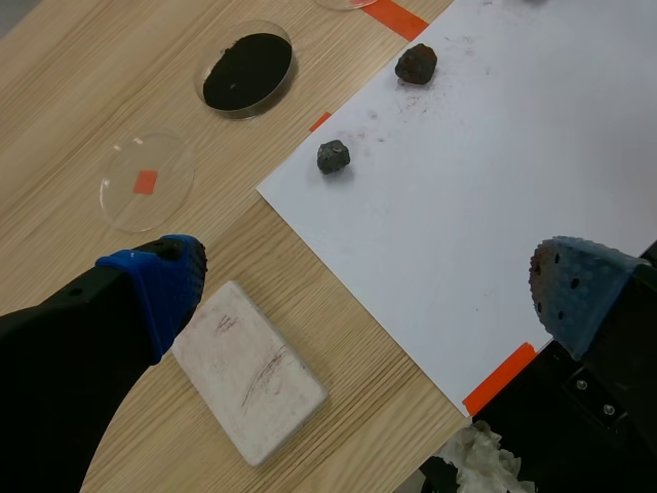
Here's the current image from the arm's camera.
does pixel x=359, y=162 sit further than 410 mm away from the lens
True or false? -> false
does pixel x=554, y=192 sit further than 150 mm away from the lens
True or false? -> true
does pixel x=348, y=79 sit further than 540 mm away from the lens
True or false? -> false
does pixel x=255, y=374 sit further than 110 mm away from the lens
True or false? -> true
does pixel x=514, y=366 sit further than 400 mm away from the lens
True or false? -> false
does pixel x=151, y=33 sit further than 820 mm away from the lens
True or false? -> false
